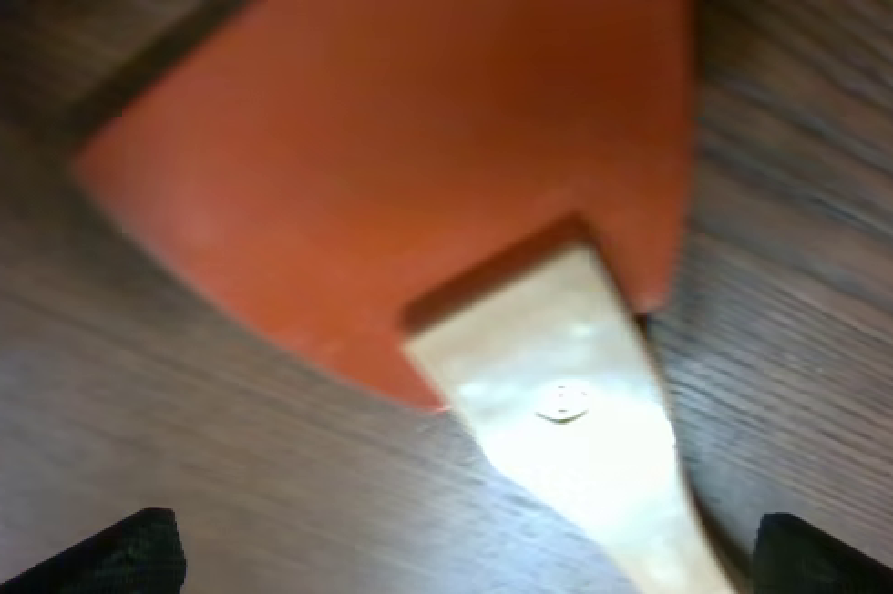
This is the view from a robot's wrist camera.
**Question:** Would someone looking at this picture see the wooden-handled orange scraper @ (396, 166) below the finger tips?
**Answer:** No.

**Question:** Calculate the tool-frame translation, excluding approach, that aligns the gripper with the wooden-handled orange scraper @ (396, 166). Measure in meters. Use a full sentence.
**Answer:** To center the wooden-handled orange scraper @ (396, 166) on the tool axis, the gripper moves 0.011 meters to the left and 0.056 meters up.

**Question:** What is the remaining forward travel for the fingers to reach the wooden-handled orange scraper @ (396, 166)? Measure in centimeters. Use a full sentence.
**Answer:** The forward offset of the wooden-handled orange scraper @ (396, 166) from the gripper's fingertips along the gripper's pointing direction is 2.1 centimeters.

